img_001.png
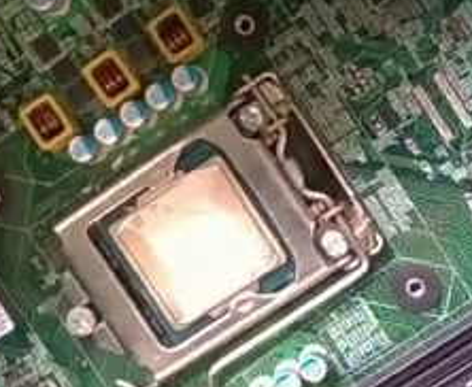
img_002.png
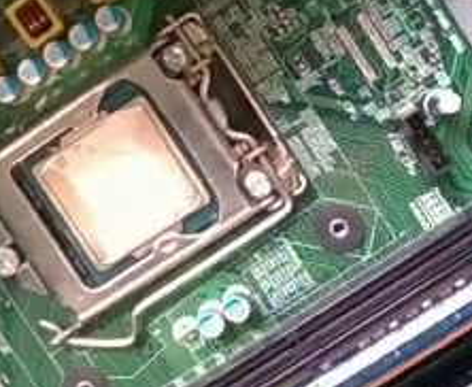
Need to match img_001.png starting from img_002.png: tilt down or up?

up

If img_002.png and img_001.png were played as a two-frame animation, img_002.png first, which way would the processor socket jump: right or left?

right

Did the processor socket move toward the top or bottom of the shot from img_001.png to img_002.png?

top

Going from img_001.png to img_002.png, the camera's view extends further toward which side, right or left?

right

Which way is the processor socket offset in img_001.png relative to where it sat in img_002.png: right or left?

right

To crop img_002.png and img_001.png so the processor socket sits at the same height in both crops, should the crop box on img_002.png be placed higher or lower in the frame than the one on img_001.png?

higher

